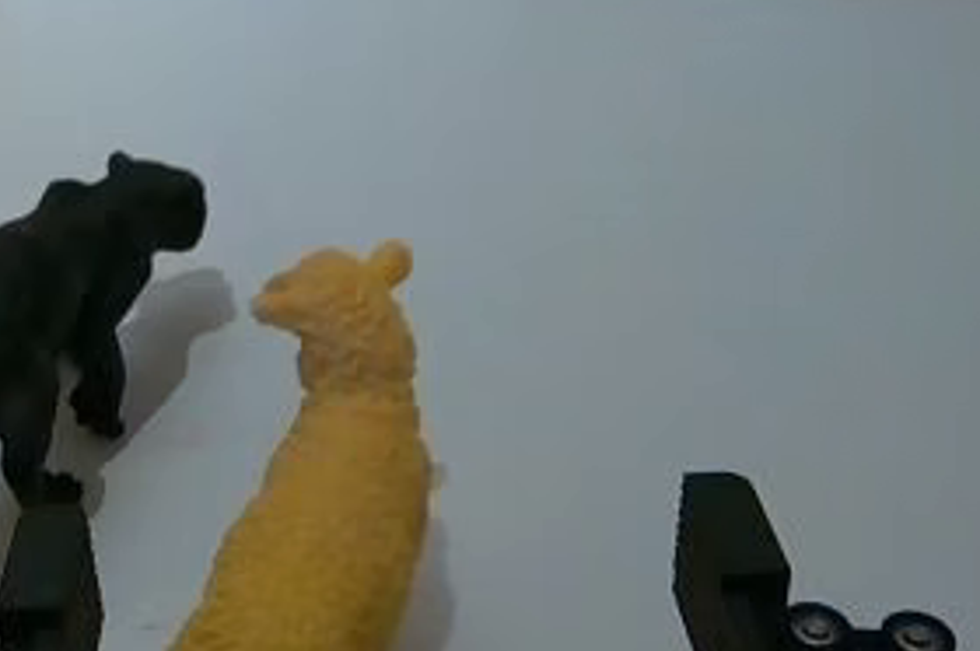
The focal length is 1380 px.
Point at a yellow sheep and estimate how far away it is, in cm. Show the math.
Pixel: (306, 589)
Opposite edges: (241, 511), (417, 557)
Size in the image = √((417 − 241)² + (557 − 511)²) = 182 px
Physical size ≈ 2.7 cm
Depth = focal length × physical size ÷ size in the image = 1380 × 2.7 ÷ 182 = 20.5 cm
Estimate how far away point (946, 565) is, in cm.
26.8
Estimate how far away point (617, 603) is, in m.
0.26
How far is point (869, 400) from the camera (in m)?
0.30
